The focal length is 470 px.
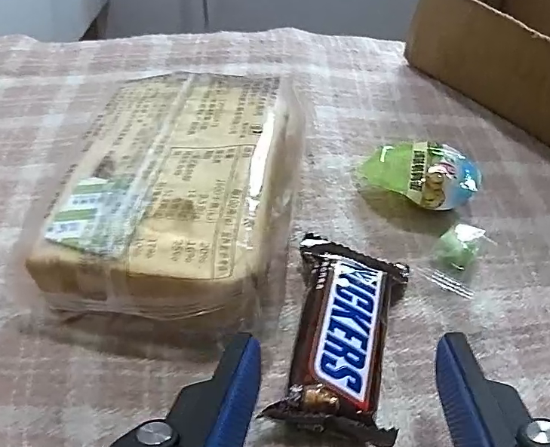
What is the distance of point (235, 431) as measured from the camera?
0.088m

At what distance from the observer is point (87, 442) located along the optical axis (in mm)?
122

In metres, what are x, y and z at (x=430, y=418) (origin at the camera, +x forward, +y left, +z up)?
(0.132, -0.047, -0.062)

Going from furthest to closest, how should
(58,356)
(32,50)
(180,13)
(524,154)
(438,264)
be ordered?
(180,13) → (32,50) → (524,154) → (438,264) → (58,356)

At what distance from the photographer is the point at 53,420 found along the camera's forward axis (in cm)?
12.6

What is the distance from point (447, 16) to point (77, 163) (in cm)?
20.3

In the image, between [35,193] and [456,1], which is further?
[456,1]

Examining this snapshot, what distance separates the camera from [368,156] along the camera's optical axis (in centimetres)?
21.3

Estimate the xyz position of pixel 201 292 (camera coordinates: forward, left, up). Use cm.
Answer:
(13.2, 2.1, -2.0)

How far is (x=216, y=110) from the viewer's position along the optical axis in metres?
0.173

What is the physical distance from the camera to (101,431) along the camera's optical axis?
125mm

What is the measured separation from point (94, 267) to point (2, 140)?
0.129m

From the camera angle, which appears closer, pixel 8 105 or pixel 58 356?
pixel 58 356

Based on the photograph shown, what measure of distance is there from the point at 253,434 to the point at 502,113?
0.717 feet

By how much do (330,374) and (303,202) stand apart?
0.278 ft

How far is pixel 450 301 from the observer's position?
0.163 m

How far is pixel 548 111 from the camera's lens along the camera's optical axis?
21.4cm

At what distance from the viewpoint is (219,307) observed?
0.441 ft

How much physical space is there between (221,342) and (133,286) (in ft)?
0.112

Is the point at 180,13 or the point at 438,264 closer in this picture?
the point at 438,264

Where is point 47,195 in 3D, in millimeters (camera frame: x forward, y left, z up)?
(188, 101, 12)

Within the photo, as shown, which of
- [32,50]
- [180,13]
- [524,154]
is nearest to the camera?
[524,154]
